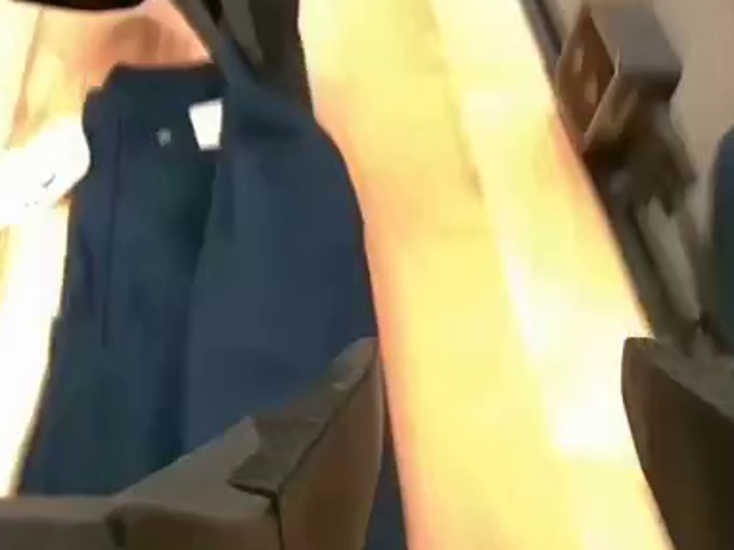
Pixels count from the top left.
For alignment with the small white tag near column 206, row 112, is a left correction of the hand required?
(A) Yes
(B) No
(A) Yes
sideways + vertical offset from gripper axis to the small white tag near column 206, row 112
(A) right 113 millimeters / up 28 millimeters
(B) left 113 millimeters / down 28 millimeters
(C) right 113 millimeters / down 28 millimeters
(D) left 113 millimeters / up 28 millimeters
(D) left 113 millimeters / up 28 millimeters
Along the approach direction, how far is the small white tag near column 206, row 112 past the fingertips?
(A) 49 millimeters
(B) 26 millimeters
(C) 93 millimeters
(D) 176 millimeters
(D) 176 millimeters
